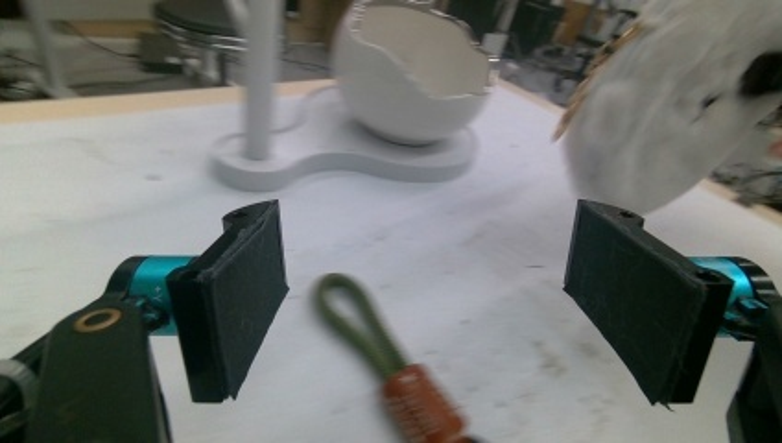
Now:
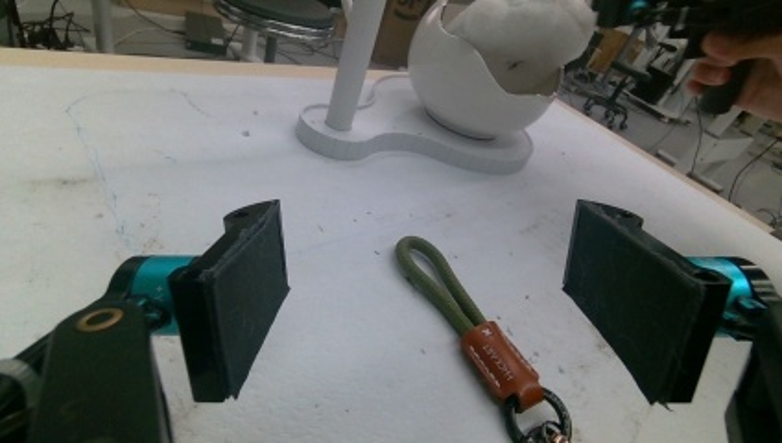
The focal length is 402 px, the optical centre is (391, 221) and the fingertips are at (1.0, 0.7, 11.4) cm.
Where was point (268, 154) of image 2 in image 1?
[178, 198]
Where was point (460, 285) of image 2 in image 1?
[386, 323]
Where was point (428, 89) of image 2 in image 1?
[356, 101]
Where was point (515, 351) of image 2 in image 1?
[439, 397]
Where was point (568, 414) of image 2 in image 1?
out of view
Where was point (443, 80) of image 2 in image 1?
[367, 90]
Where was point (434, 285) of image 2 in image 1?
[357, 328]
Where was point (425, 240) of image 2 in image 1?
[348, 275]
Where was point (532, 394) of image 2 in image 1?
[458, 441]
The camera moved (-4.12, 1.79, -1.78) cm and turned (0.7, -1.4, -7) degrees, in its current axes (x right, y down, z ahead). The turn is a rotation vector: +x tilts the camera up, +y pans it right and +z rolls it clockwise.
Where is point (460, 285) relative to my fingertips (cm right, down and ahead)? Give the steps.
In image 1: (386, 323)
Lens distortion: small
Corrected for the turn = (386, 323) rotated by (-0.7, 1.4, 7) degrees = (383, 327)
Shift in x = 383 − 460 = -77 px
Pixels from centre = 383 − 391 = -8 px
Depth = (focal length × move right − pixels from centre × move ahead) / shift = (402 × (-4.12) − (-8) × (-1.78)) / (-77) = (-1656.24 − 14.24) / (-77) = -1670.48 / (-77) = 21.7 cm
Right of the camera = (x − centre x) × depth / focal length = (460 − 391) × 21.7 / 402 = 3.7 cm
Down from the camera = (y − centre y) × depth / focal length = (285 − 221) × 21.7 / 402 = 3.5 cm
Offset = (right, down, depth) − fingertips = (3.7, 3.5, 21.7) − (1.0, 0.7, 11.4) = (2.7, 2.8, 10.3) cm
Between the fingers? no
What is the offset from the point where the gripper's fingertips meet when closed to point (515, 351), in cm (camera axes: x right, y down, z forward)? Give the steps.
In image 1: (439, 397)
Lens distortion: small
Corrected for the turn = (439, 397) rotated by (-0.7, 1.4, 7) degrees = (427, 409)
Shift in x = 427 − 515 = -88 px
Pixels from centre = 427 − 391 = 36 px
Depth = (focal length × move right − pixels from centre × move ahead) / shift = (402 × (-4.12) − 36 × (-1.78)) / (-88) = (-1656.24 − (-64.08)) / (-88) = -1592.16 / (-88) = 18.1 cm
Right of the camera = (x − centre x) × depth / focal length = (515 − 391) × 18.1 / 402 = 5.6 cm
Down from the camera = (y − centre y) × depth / focal length = (351 − 221) × 18.1 / 402 = 5.9 cm
Offset = (right, down, depth) − fingertips = (5.6, 5.9, 18.1) − (1.0, 0.7, 11.4) = (4.6, 5.2, 6.7) cm
Between the fingers? no
